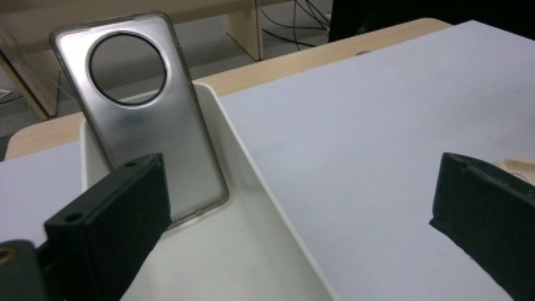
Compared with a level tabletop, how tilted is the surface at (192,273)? 1°
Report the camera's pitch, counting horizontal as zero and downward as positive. 45°
